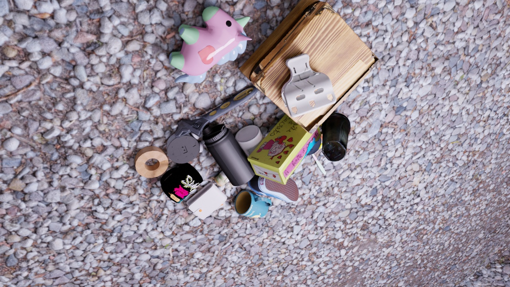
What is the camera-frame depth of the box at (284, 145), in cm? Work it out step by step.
Edges: (318, 128), (271, 180)
True span parallel to the image plane ≈ 21.1 cm
Span in the image = √((318 − 271)² + (180 − 128)²) = 70 px
Focal length ≈ 370 px
Depth = focal length × true span / span in the image = 370 × 21.1 / 70 = 111.5 cm
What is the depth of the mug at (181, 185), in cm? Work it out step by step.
Edges: (165, 194), (194, 168)
True span parallel to the image plane ≈ 11.8 cm
Span in the image = √((194 − 165)² + (194 − 168)²) = 39 px
Depth = focal length × true span / span in the image = 370 × 11.8 / 39 = 111.9 cm
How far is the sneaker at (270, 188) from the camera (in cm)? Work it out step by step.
Edges: (248, 186), (298, 191)
True span parallel to the image plane ≈ 17.8 cm
Span in the image = √((298 − 248)² + (191 − 186)²) = 50 px
Depth = focal length × true span / span in the image = 370 × 17.8 / 50 = 131.7 cm
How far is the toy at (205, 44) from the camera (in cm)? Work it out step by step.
Edges: (172, 66), (248, 16)
True span parallel to the image plane ≈ 22.8 cm
Span in the image = √((248 − 172)² + (66 − 16)²) = 91 px
Depth = focal length × true span / span in the image = 370 × 22.8 / 91 = 92.7 cm
